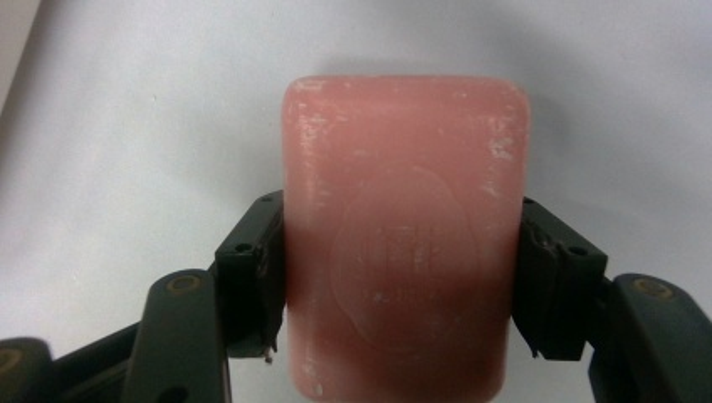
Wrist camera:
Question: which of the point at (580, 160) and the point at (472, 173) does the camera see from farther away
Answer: the point at (580, 160)

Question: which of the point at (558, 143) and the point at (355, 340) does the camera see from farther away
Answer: the point at (558, 143)

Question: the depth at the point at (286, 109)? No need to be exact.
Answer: roughly 0.07 m

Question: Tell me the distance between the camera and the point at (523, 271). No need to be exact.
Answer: roughly 0.08 m

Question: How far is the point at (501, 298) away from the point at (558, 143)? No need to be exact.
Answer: roughly 0.06 m

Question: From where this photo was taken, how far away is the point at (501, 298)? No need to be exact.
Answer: roughly 0.07 m

